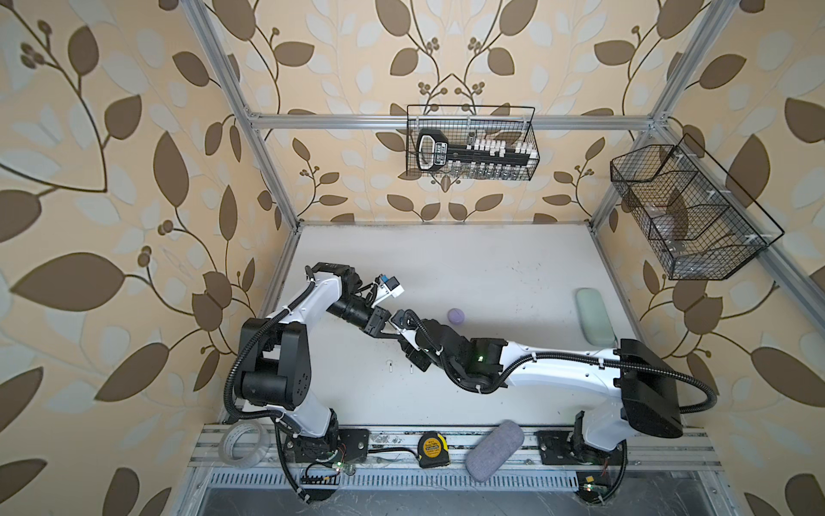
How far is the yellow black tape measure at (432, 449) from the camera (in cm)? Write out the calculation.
Endpoints: (416, 449), (449, 449)
Actual size ≈ 7.5 cm
Size in the image = 449 - 416 = 33 px
Focal length ≈ 320 px
Depth = focal length * actual size / size in the image = 320 * 7.5 / 33 = 72.7 cm
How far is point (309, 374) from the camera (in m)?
0.509
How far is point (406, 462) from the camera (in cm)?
73.8
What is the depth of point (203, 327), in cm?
77.3
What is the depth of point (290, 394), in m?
0.457
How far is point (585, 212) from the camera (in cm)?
122.5
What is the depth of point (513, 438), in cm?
73.5
